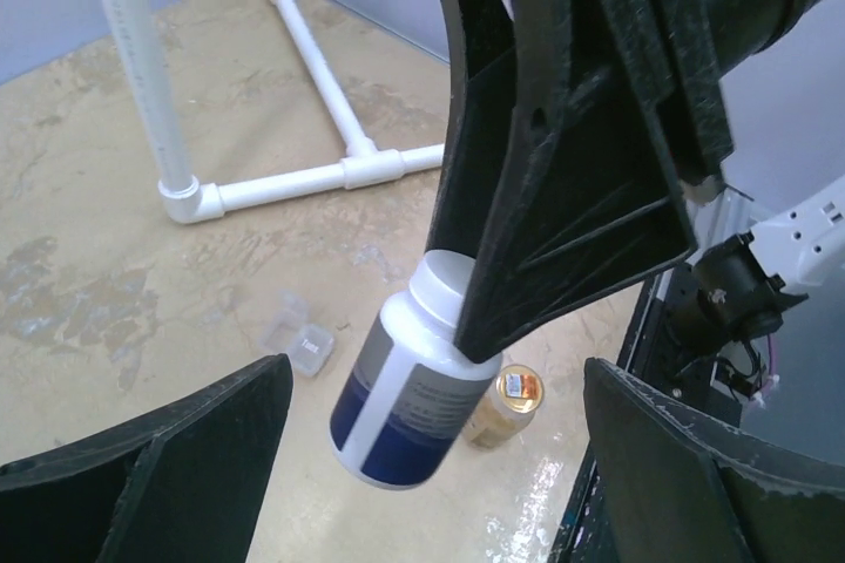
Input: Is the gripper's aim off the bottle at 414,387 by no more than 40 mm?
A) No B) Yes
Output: B
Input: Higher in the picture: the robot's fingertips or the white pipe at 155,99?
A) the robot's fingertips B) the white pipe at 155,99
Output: B
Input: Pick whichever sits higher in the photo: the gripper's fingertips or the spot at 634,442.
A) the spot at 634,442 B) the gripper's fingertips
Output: B
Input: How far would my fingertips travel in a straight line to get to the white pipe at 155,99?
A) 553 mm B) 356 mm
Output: B
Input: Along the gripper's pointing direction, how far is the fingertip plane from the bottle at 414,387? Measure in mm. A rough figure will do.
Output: 10 mm.
